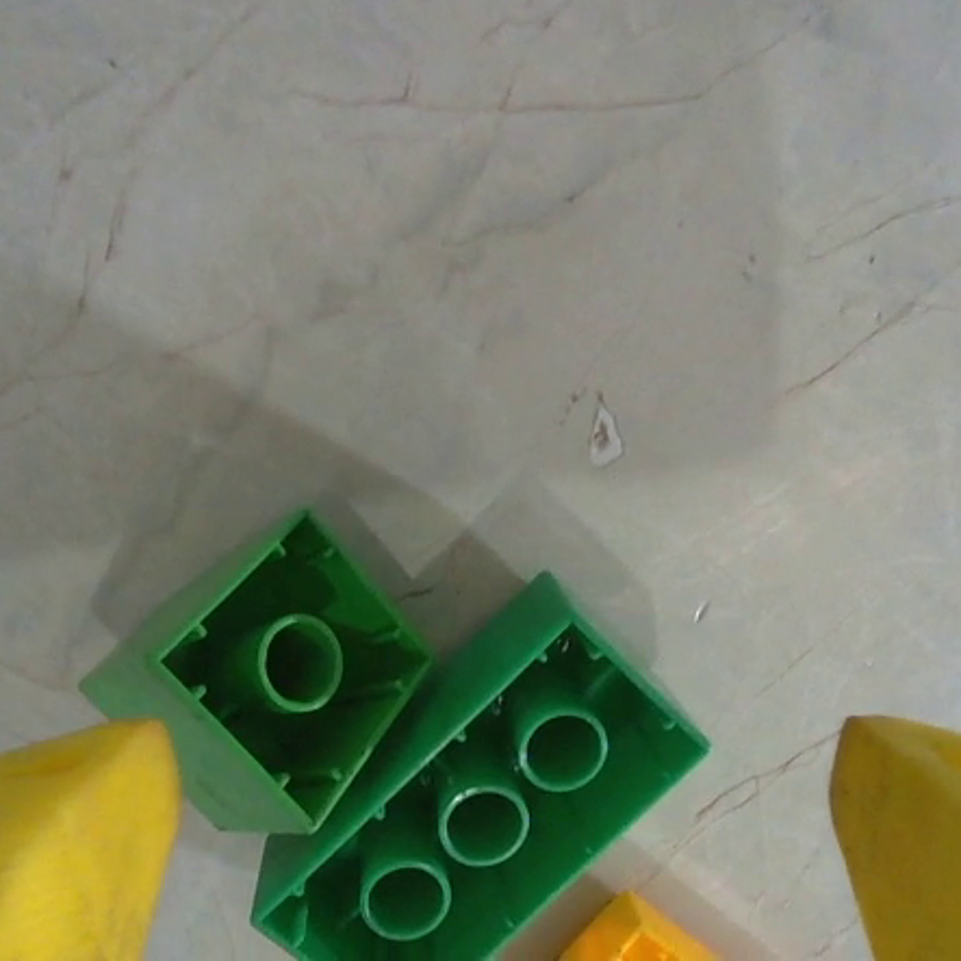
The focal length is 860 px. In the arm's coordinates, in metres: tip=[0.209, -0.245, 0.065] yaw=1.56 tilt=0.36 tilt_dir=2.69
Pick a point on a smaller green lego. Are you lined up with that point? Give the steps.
Smaller green lego: pixel (250, 688)
Where the gripper would land: (465, 658)
Error right in the image: about -0.030 m
Error up in the image: about 0.000 m
Image right, in the arm's axes = (cos(yaw), sin(yaw)) = (cos(1.56), sin(1.56)) = (0.011, 1.000)
Image up, in the arm's axes = (-sin(yaw), cos(yaw)) = (-1.000, 0.011)
Move = error right * image right + error up * image up = -0.030 * (0.011, 1.000) + 0.000 * (-1.000, 0.011) = (0.000, -0.030) m
Target = tip + move = (0.209, -0.245) + (0.000, -0.030) = (0.209, -0.275) m
Distance to move = sqrt(0.000^2 + (-0.030)^2) = 0.030 m
Lined up (within 0.02 m)? 0.030 >= 0.02, so no
